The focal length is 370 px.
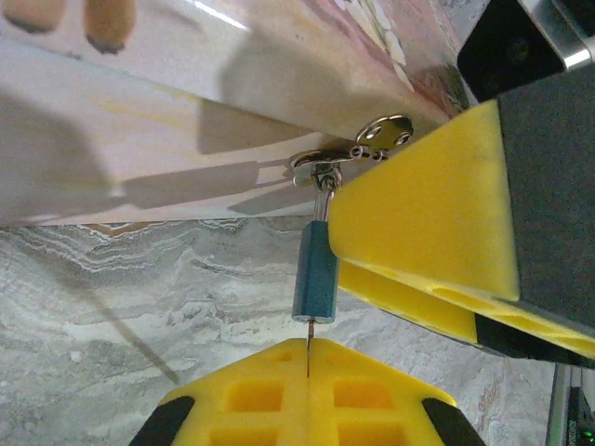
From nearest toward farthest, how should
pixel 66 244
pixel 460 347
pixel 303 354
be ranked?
pixel 303 354
pixel 66 244
pixel 460 347

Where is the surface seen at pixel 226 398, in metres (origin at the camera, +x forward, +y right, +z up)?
(0.067, -0.014, -0.032)

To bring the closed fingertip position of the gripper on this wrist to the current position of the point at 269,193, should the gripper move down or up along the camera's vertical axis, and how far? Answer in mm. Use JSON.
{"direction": "up", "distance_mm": 45}

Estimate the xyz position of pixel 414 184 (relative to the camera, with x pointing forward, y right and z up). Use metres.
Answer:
(0.068, 0.021, 0.007)

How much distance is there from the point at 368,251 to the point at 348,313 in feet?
0.378

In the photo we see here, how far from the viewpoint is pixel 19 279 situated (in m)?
0.091

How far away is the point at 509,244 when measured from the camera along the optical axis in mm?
54

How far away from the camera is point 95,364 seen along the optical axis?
0.096 m

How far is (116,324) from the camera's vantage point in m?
0.103

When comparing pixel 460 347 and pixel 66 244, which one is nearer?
pixel 66 244

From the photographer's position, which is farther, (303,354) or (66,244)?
(66,244)

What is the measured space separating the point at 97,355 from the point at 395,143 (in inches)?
3.90

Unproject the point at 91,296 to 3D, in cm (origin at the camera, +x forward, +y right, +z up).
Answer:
(10.1, -5.9, -2.1)

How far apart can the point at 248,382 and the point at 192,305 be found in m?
0.058

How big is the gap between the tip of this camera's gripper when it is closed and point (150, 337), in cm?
4.9

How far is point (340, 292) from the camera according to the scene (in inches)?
7.18

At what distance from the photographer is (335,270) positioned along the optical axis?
0.301ft

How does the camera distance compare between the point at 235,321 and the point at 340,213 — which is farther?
the point at 235,321

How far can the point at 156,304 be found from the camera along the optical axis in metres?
0.114

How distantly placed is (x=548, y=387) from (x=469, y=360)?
19.7 centimetres

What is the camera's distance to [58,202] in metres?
0.086

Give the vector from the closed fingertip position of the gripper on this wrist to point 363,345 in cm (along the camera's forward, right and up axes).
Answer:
(8.8, 2.9, -2.6)

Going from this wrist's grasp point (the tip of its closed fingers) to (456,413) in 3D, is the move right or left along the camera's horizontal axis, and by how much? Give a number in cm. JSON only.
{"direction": "right", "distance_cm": 2.4}

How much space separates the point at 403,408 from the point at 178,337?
0.257 ft

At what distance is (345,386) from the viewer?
0.233 ft

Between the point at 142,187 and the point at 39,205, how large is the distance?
0.023m

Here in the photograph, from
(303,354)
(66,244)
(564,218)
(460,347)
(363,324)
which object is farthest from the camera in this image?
(460,347)
